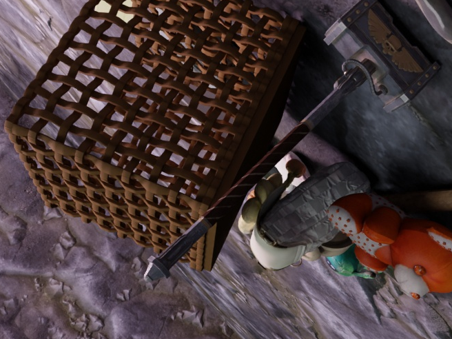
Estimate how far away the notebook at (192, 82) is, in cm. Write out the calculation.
Edges: (190, 8), (190, 126)
Physical span: about 18.8 cm
Apparent span = 126 - 8 = 118 px
Focal length: about 630 px
Distance = focal length * physical span / apparent span = 630 * 18.8 / 118 = 100.4 cm
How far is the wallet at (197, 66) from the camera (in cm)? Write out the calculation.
Edges: (155, 7), (246, 83)
Physical span: about 16.3 cm
Apparent span = sqrt((246 - 155)^2 + (83 - 7)^2) = 119 px
Distance = focal length * physical span / apparent span = 630 * 16.3 / 119 = 86.3 cm
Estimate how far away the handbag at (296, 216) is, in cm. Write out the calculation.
Edges: (249, 244), (369, 182)
Physical span: about 18.1 cm
Apparent span = sqrt((369 - 249)^2 + (244 - 182)^2) = 135 px
Distance = focal length * physical span / apparent span = 630 * 18.1 / 135 = 84.5 cm
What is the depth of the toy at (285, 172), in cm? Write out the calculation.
Edges: (282, 157), (300, 183)
Physical span: about 4.8 cm
Apparent span = sqrt((300 - 282)^2 + (183 - 157)^2) = 32 px
Distance = focal length * physical span / apparent span = 630 * 4.8 / 32 = 94.5 cm
